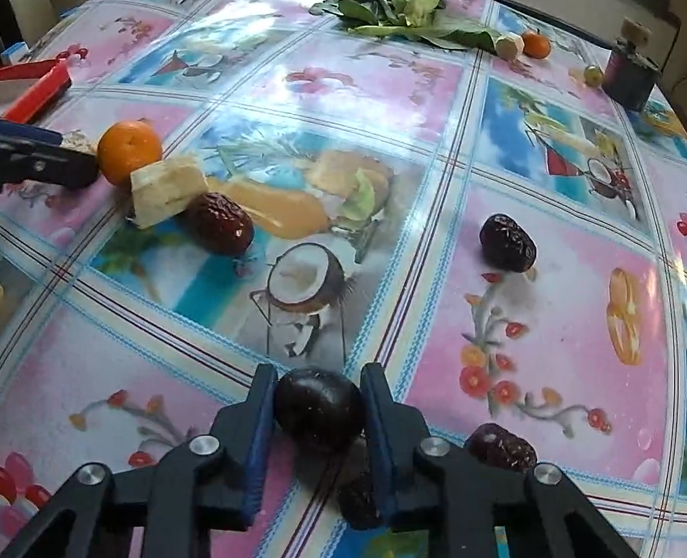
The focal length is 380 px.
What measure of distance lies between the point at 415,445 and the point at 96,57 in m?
0.43

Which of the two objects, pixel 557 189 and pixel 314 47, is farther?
pixel 314 47

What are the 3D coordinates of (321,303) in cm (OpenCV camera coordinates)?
(-0.8, 1.0, 14.5)

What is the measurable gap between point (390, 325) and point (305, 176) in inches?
3.45

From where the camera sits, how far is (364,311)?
14.4 centimetres

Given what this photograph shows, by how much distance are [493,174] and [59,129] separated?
0.999 ft

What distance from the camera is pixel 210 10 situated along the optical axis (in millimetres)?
317

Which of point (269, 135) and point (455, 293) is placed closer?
point (455, 293)

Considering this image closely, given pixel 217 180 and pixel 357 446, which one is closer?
pixel 357 446

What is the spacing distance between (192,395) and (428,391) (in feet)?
0.28

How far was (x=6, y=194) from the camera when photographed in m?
0.17

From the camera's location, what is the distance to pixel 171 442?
112mm

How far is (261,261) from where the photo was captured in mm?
154

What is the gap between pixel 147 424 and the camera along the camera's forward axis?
0.12 metres

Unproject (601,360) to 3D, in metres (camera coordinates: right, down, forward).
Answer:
(0.114, 0.035, 0.134)

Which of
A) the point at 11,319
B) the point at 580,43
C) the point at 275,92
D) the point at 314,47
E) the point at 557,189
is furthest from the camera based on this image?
the point at 580,43

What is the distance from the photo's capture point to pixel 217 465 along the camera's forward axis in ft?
0.23

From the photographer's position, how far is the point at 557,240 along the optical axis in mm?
168

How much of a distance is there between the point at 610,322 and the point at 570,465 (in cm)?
7.1

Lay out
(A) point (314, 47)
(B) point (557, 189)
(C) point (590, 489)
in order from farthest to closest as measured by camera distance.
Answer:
(A) point (314, 47) > (B) point (557, 189) > (C) point (590, 489)

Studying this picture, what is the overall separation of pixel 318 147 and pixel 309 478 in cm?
16.0

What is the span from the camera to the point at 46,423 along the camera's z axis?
0.354 ft

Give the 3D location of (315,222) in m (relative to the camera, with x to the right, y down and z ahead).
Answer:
(-0.013, -0.025, 0.167)
